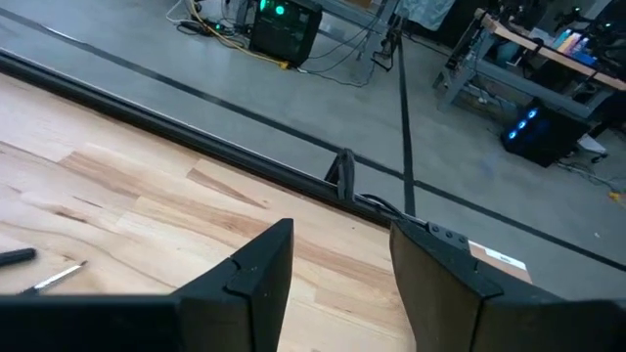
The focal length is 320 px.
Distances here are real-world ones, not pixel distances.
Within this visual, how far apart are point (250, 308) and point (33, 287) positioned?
0.286 meters

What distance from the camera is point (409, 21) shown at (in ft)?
16.077

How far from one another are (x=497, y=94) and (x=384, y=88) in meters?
1.335

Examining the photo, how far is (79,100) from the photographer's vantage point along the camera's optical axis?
1.315 ft

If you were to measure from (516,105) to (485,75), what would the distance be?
2.368 ft

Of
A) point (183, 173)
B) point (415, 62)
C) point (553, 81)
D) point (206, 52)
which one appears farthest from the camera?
point (415, 62)

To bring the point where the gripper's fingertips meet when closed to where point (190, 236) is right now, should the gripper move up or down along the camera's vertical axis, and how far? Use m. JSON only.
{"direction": "down", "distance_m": 0.041}

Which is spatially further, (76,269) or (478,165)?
(478,165)

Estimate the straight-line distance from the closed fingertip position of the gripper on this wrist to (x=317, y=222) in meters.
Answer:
0.291

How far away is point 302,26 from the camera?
256.8 cm

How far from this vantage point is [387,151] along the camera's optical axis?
2.290 metres

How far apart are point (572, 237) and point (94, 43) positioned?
11.844ft

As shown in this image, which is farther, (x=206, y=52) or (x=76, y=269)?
(x=206, y=52)

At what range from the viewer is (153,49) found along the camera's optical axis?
2221 millimetres

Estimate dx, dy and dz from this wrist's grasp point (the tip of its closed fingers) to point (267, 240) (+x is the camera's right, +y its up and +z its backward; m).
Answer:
(-0.023, 0.002, 0.023)

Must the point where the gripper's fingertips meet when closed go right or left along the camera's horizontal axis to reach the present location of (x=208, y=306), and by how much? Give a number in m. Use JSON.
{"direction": "left", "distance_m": 0.024}

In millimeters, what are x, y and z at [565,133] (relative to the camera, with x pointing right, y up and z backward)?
(2314, 411, -2887)

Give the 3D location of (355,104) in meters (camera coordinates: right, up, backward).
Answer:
(0.352, 0.621, -2.664)

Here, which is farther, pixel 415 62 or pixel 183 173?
pixel 415 62

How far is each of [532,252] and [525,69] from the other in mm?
1891

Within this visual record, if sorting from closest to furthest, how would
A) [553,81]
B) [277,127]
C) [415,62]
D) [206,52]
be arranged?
[277,127] → [206,52] → [553,81] → [415,62]

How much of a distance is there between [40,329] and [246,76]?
251.1cm

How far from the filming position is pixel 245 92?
221.8 cm

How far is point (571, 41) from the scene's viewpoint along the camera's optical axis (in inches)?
108.03

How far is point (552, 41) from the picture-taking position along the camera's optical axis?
2.813m

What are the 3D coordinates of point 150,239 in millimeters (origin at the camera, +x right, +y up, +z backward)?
(-159, -59, -307)

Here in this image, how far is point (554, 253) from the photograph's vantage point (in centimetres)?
209.9
